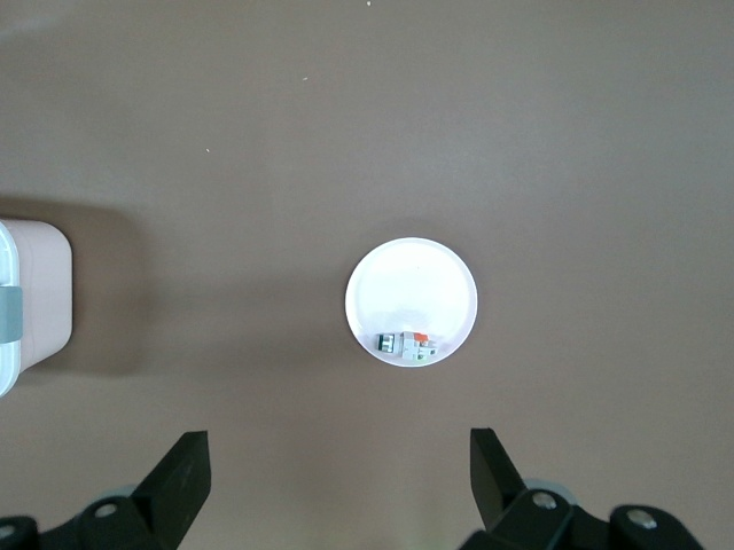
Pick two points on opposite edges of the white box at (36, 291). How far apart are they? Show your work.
Actual size ≈ 18.8 cm
Opposite edges: (36, 221), (36, 362)
Size in pixels = 362 - 221 = 141 px
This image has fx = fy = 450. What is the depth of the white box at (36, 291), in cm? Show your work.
Distance from the camera = focal length × actual size / size in pixels = 450 × 18.8 / 141 = 60.0 cm
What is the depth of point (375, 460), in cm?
67.3
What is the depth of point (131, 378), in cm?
66.7
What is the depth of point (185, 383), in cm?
66.5
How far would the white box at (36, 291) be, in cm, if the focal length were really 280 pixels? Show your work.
Distance from the camera = focal length × actual size / size in pixels = 280 × 18.8 / 141 = 37.3 cm
